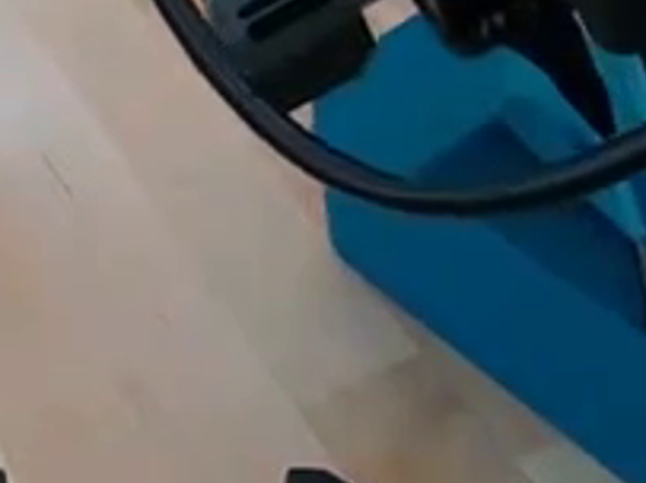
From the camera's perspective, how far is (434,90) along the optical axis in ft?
1.31

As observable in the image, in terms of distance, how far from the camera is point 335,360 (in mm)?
360

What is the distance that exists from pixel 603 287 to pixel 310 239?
0.10 metres

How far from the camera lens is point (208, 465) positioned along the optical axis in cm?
32.9

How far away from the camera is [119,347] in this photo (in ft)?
1.17

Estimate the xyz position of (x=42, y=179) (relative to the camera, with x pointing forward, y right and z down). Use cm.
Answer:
(41.0, -11.2, -2.6)

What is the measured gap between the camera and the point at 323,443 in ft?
1.11

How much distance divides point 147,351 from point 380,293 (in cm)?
8.4

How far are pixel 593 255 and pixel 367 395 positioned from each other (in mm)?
96

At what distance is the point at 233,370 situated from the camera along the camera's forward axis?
0.35 metres

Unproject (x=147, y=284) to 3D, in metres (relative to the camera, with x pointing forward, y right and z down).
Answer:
(0.377, -0.064, 0.015)

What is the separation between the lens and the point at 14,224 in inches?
15.52

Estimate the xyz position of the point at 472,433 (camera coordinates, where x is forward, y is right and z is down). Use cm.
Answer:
(34.4, 4.5, 6.1)

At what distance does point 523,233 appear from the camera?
399 mm

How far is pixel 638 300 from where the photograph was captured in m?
0.38

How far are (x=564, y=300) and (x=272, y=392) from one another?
0.318 ft
